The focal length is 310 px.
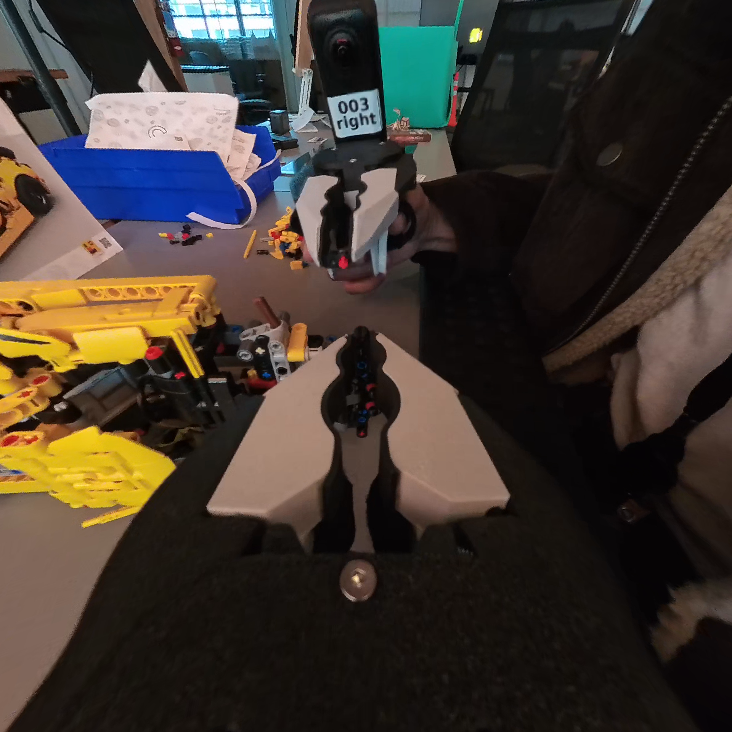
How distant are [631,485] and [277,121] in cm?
136.7

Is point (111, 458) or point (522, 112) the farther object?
point (522, 112)

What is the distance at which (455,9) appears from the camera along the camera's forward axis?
4551 mm

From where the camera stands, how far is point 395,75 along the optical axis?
41.90 inches

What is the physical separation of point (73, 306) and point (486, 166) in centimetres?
130.8

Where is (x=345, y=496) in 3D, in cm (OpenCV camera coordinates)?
(-1.3, 8.0, 18.9)

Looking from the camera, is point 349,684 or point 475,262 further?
point 475,262

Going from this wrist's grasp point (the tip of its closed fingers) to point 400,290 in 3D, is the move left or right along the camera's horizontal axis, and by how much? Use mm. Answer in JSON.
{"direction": "right", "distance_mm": 41}

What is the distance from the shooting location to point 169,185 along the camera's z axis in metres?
0.460

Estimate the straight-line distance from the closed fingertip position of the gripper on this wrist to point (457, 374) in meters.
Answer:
0.111

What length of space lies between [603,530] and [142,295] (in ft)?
0.836

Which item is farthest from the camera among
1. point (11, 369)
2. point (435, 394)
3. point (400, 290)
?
point (400, 290)

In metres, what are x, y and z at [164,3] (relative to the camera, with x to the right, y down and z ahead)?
(-2.580, -4.640, 3.933)

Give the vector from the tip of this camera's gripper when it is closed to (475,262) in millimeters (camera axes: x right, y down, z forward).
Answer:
(116, -95, 172)

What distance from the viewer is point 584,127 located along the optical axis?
0.224m

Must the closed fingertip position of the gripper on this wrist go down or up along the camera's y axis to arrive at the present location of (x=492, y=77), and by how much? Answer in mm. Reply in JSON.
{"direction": "up", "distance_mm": 972}

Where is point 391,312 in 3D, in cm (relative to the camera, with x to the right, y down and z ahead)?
(2.7, -5.8, 32.8)

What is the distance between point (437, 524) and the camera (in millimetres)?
62

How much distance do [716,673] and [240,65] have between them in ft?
23.426

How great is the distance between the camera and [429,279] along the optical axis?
343 millimetres

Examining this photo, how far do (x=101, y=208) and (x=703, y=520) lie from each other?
0.786 meters

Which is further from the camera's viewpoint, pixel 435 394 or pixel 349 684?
pixel 435 394

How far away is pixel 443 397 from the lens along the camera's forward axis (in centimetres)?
9.5

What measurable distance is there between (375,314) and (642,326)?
0.723ft

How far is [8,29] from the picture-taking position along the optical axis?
2.963 m

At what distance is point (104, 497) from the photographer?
0.149m

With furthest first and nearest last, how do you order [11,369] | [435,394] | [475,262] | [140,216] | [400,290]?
1. [140,216]
2. [400,290]
3. [475,262]
4. [11,369]
5. [435,394]
